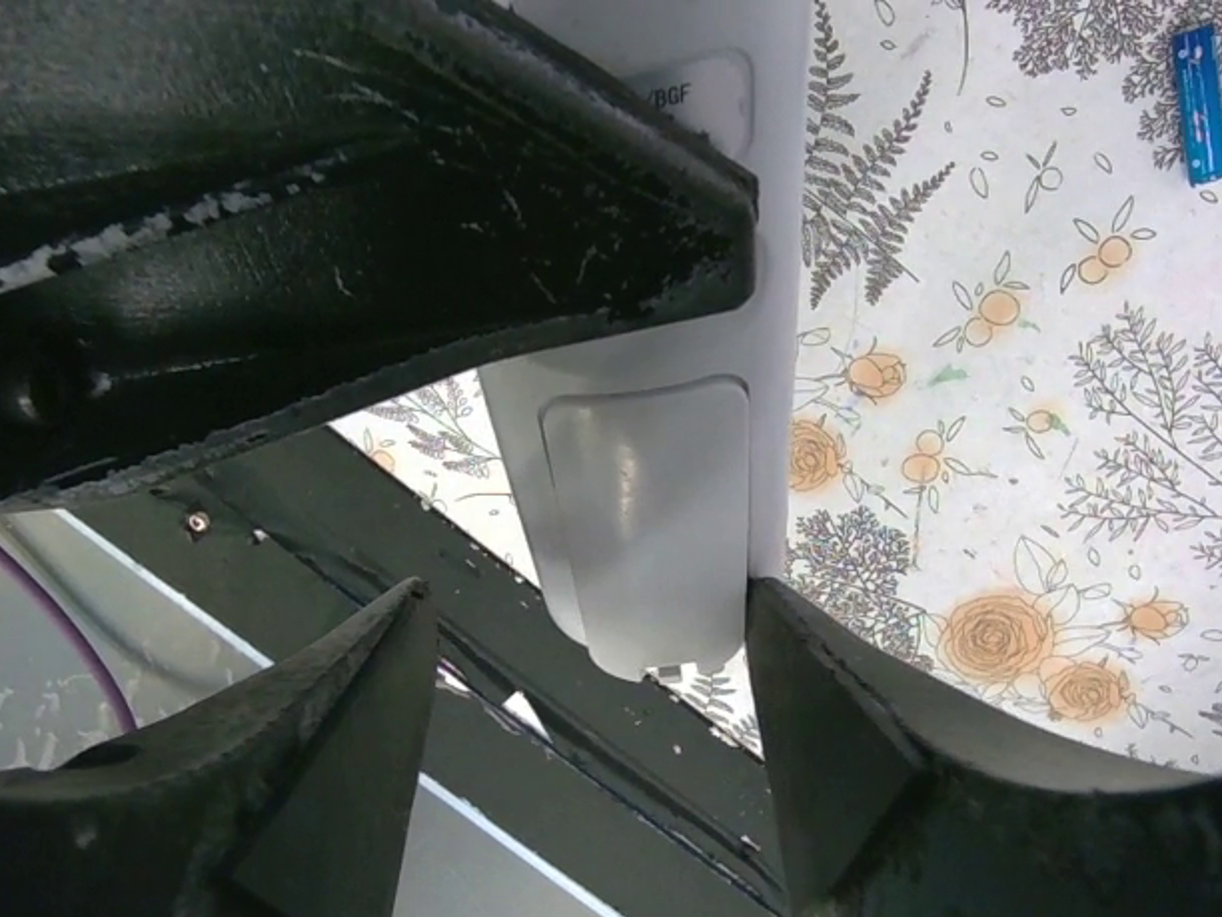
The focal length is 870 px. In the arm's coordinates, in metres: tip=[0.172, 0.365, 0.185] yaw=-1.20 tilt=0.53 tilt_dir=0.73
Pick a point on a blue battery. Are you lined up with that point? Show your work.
Blue battery: pixel (1207, 104)
Going straight down, the gripper lands at: (590, 595)
Offset right in the image ≈ 0.144 m
Offset up in the image ≈ 0.083 m
Image right, in the arm's axes = (cos(yaw), sin(yaw)) = (cos(-1.20), sin(-1.20)) = (0.362, -0.932)
Image up, in the arm's axes = (-sin(yaw), cos(yaw)) = (0.932, 0.362)
Move = offset right * image right + offset up * image up = 0.144 * (0.362, -0.932) + 0.083 * (0.932, 0.362) = (0.129, -0.104) m
Goal = tip + move = (0.172, 0.365) + (0.129, -0.104) = (0.301, 0.261) m
Length of the move = sqrt(0.129^2 + (-0.104)^2) = 0.166 m
Lined up (within 0.02 m)? 0.166 >= 0.02, so no
